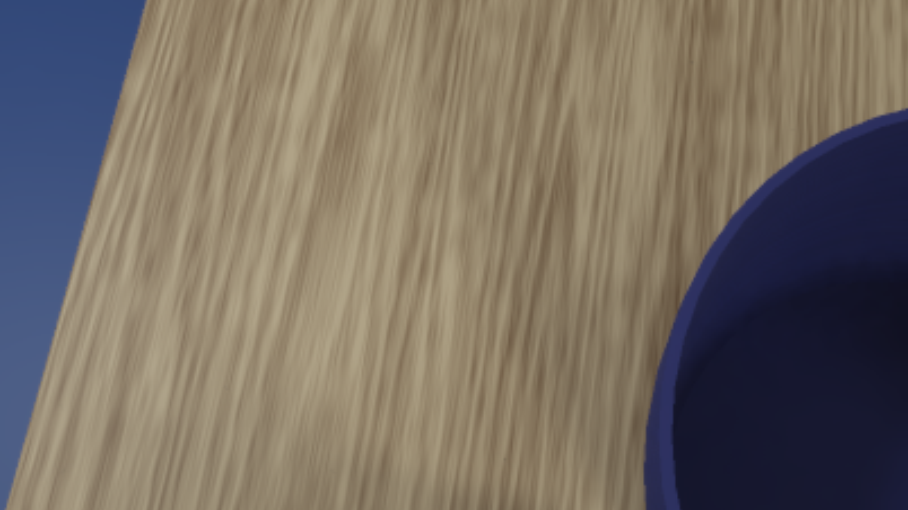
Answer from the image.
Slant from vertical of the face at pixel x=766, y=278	11°
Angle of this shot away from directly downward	21°
